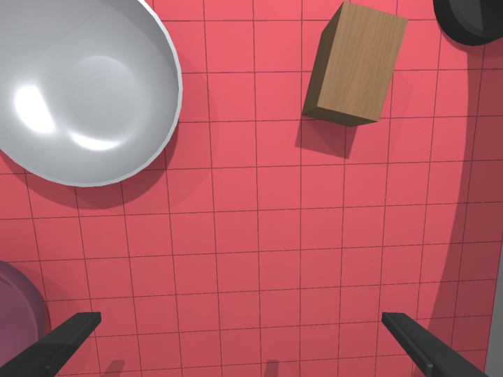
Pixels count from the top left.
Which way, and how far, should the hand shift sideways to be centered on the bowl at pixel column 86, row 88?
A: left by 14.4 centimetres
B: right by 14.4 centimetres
A
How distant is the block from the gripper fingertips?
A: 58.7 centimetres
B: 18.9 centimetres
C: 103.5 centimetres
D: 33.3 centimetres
B
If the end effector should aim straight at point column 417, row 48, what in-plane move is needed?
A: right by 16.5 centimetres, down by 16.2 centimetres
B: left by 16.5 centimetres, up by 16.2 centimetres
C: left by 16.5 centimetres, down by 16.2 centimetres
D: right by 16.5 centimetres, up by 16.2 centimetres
D
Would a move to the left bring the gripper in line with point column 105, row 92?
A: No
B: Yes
B
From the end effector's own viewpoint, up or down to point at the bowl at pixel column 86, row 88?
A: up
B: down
A
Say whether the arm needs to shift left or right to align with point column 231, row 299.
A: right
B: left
B
